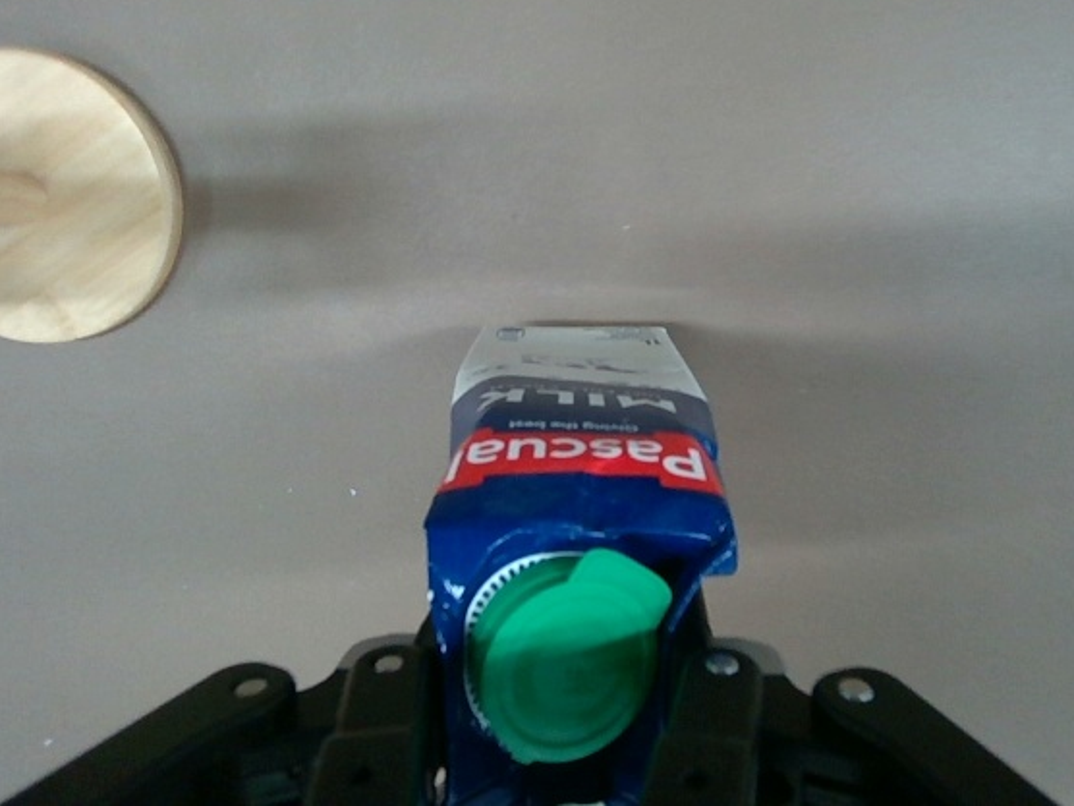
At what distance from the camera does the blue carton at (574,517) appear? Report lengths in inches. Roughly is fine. Around 5 inches.
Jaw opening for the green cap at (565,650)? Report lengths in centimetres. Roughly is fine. About 3 centimetres across.
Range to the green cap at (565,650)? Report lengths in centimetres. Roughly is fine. Its depth is about 12 centimetres.
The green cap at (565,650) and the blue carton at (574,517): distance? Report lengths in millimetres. Somewhere around 21 millimetres.
